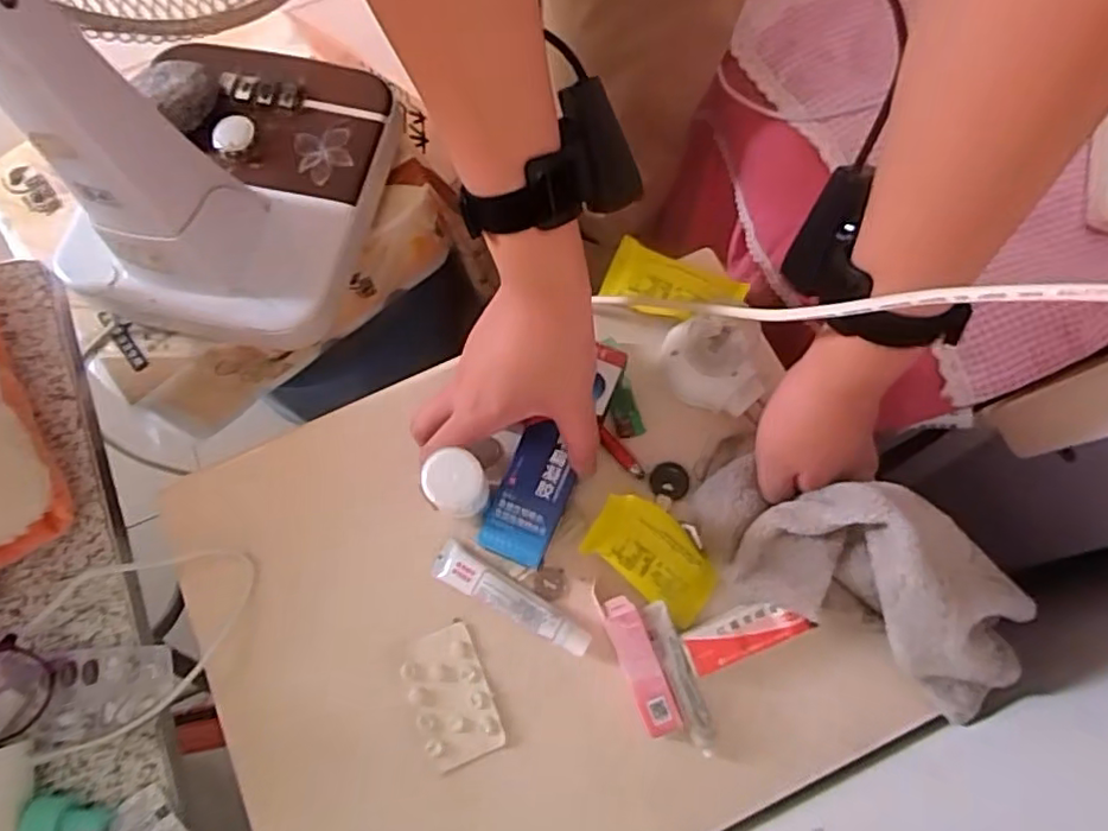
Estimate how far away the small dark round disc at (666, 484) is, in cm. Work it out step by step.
Edges: (647, 481), (690, 481)
True span ≈ 3.1 cm
Span in pixels = 690 − 647 = 43 px
Focal length ≈ 690 px
Depth = focal length × true span ÷ span in pixels = 690 × 3.1 ÷ 43 = 49.7 cm
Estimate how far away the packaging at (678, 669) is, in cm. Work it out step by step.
Edges: (653, 602), (710, 755)
True span ≈ 10.5 cm
Span in pixels = √((710 − 653)² + (755 − 602)²) = 163 px
Depth = focal length × true span ÷ span in pixels = 690 × 10.5 ÷ 163 = 44.4 cm
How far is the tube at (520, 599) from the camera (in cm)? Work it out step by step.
Edges: (438, 555), (591, 643)
True span ≈ 11.9 cm
Span in pixels = √((591 − 438)² + (643 − 555)²) = 177 px
Depth = focal length × true span ÷ span in pixels = 690 × 11.9 ÷ 177 = 46.4 cm
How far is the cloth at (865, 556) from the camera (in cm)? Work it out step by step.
Edges: (686, 501), (1020, 671)
True span ≈ 22.8 cm
Span in pixels = √((1020 − 686)² + (671 − 501)²) = 375 px
Depth = focal length × true span ÷ span in pixels = 690 × 22.8 ÷ 375 = 42.0 cm
